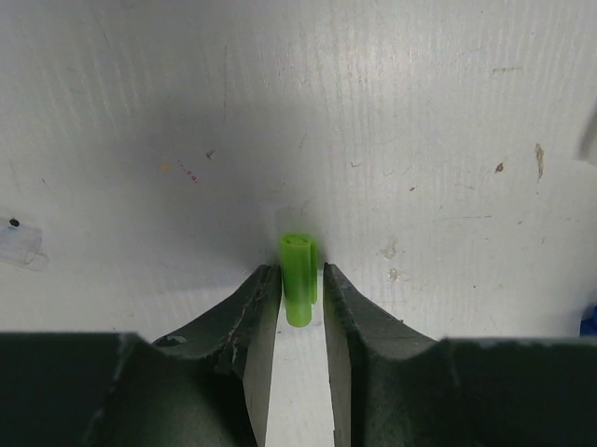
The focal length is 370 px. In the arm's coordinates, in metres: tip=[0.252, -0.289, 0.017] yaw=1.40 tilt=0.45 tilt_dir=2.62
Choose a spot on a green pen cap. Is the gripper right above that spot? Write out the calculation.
Green pen cap: pixel (297, 247)
Spot straight below the gripper: (299, 271)
Error right in the picture ≈ -0.001 m
Error up in the picture ≈ 0.014 m
Picture right, in the arm's axes = (cos(yaw), sin(yaw)) = (cos(1.40), sin(1.40)) = (0.170, 0.985)
Picture up, in the arm's axes = (-sin(yaw), cos(yaw)) = (-0.985, 0.170)
Move = error right × picture right + error up × picture up = -0.001 × (0.170, 0.985) + 0.014 × (-0.985, 0.170) = (-0.014, 0.001) m
New position = tip + move = (0.252, -0.289) + (-0.014, 0.001) = (0.238, -0.288) m
Distance to move = √((-0.014)² + 0.001²) = 0.014 m
Lined up (within 0.02 m)? 0.014 < 0.02, so yes
